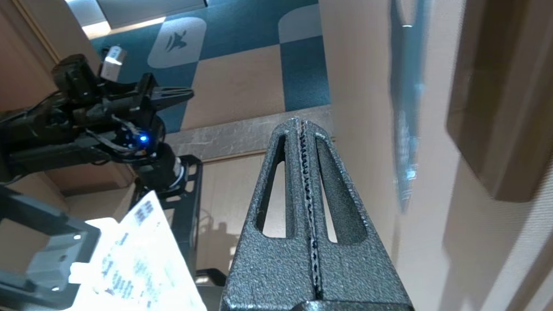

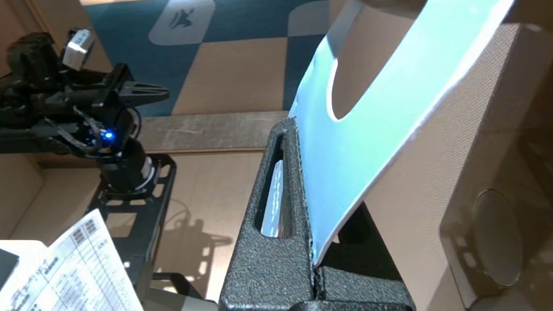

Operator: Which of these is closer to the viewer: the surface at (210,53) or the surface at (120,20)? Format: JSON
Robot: {"estimate": "surface at (210,53)"}
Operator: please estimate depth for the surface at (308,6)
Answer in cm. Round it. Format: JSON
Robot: {"estimate_cm": 238}
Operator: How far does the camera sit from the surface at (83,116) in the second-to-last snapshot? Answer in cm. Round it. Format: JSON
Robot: {"estimate_cm": 60}
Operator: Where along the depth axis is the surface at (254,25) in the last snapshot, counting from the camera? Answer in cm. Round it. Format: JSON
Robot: {"estimate_cm": 228}
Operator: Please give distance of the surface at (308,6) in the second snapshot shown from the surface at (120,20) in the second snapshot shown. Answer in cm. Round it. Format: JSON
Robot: {"estimate_cm": 145}
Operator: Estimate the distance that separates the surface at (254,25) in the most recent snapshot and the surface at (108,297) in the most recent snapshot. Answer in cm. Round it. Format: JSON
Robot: {"estimate_cm": 209}
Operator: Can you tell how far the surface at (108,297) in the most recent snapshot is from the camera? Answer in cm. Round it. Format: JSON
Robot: {"estimate_cm": 45}
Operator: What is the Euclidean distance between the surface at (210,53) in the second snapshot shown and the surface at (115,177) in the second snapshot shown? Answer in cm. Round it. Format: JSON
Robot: {"estimate_cm": 159}
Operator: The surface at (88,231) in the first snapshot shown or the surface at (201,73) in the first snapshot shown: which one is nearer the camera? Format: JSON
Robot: {"estimate": "surface at (88,231) in the first snapshot shown"}
